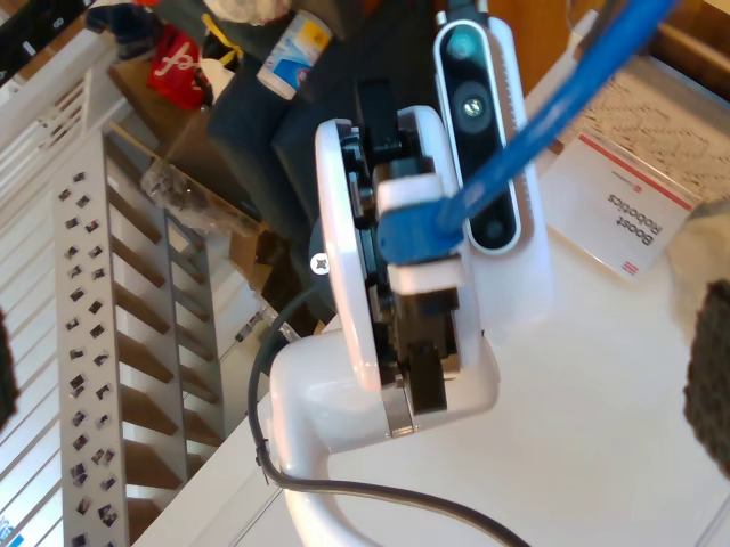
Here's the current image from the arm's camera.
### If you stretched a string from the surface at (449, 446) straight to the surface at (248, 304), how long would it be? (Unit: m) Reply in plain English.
Best guess: 2.95 metres.

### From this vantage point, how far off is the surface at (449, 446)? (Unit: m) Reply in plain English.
Somewhere near 1.52 metres.

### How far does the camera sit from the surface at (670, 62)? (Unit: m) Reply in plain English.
Its depth is about 1.34 metres.

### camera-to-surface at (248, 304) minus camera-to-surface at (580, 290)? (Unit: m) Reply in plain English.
Approximately 2.74 metres.

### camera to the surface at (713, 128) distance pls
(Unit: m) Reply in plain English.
It's roughly 1.30 metres from the lens.

